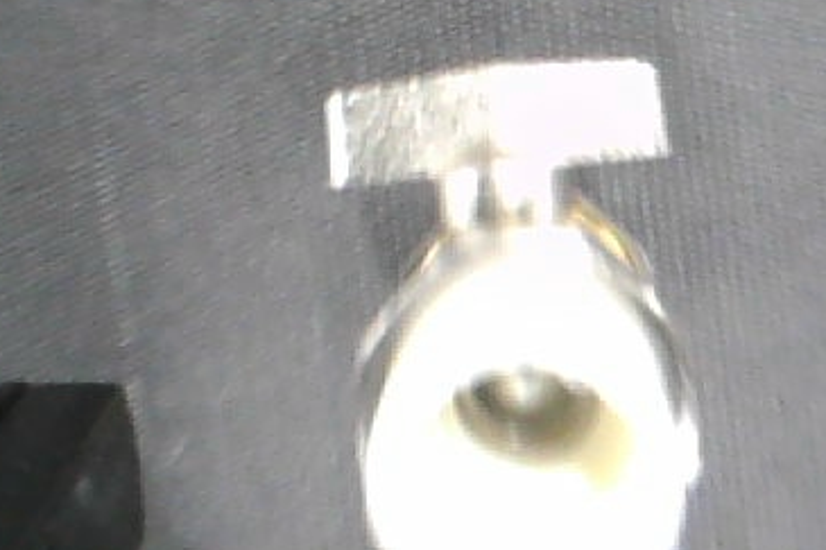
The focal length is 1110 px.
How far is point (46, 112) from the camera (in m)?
0.21
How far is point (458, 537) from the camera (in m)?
0.14
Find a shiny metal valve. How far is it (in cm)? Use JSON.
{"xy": [528, 431], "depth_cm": 16.3}
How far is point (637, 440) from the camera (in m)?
0.14
